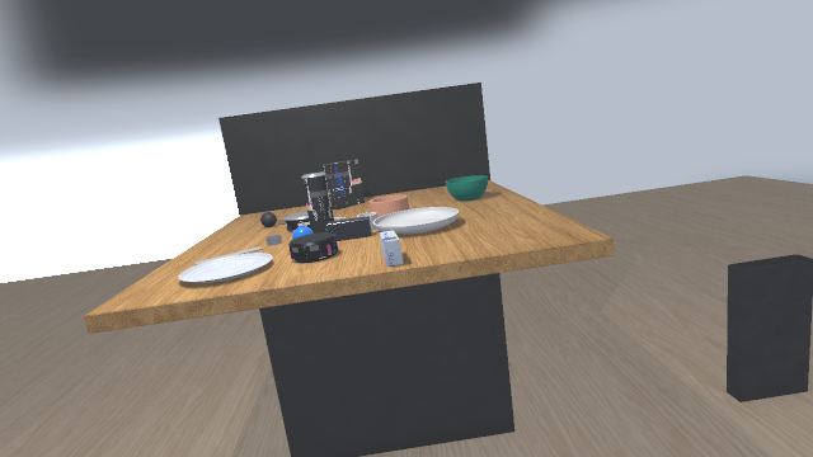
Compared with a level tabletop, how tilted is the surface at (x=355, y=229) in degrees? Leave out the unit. 90
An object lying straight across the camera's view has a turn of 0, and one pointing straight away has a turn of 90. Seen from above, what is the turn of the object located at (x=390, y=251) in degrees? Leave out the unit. 81
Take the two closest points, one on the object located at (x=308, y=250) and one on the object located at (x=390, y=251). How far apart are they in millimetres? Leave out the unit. 95
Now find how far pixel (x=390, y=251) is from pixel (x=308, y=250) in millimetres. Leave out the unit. 167
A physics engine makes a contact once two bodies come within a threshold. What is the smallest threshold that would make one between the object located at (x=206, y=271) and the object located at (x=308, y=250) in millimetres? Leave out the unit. 32
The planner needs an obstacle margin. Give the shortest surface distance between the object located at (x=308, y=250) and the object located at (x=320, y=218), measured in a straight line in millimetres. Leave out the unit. 122
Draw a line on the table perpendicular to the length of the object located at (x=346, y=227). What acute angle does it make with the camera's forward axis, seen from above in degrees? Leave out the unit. 2
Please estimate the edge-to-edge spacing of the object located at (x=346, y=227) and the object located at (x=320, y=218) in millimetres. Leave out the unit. 39
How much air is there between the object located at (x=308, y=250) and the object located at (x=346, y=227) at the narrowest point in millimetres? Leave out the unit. 57
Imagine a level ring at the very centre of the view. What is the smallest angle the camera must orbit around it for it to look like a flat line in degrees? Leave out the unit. 12
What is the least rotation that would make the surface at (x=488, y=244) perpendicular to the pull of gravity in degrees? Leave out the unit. 0
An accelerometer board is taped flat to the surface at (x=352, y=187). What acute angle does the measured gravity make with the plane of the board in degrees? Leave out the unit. 0
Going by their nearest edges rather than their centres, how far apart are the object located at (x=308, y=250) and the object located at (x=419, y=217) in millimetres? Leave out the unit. 100
